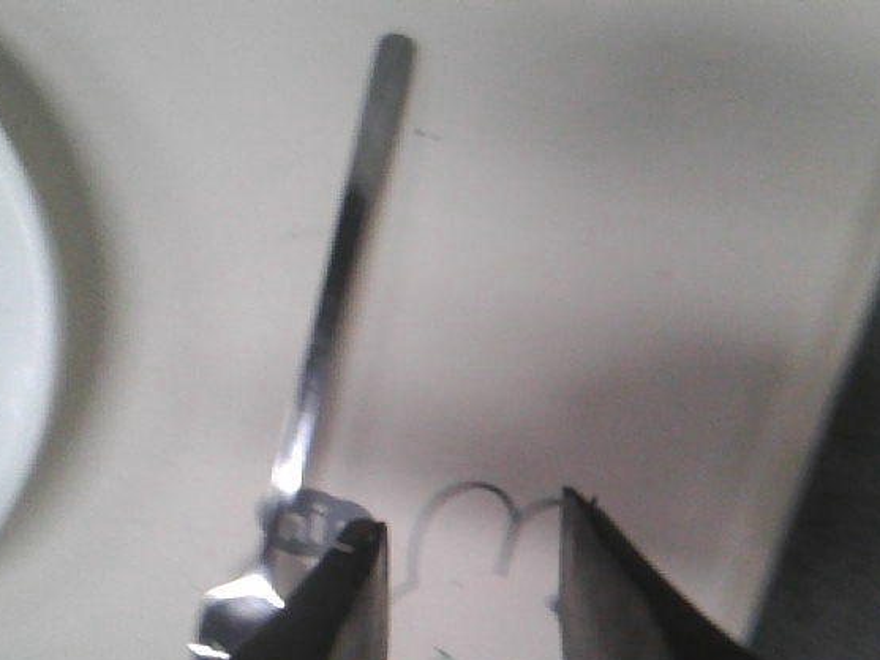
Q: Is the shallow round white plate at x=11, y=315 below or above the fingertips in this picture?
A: above
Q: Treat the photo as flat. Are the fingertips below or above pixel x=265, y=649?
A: above
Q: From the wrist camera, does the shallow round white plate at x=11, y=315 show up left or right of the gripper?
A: left
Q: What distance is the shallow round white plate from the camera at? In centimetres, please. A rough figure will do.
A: ~20 cm
